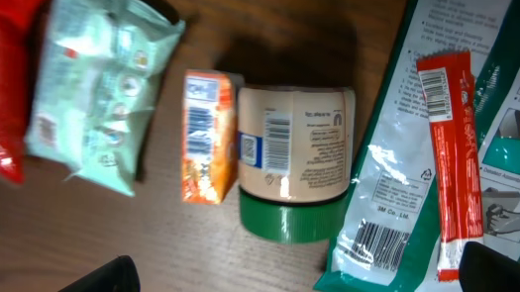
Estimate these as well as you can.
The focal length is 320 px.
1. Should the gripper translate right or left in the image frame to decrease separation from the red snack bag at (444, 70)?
right
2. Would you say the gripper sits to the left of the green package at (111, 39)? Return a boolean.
false
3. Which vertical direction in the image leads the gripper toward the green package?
up
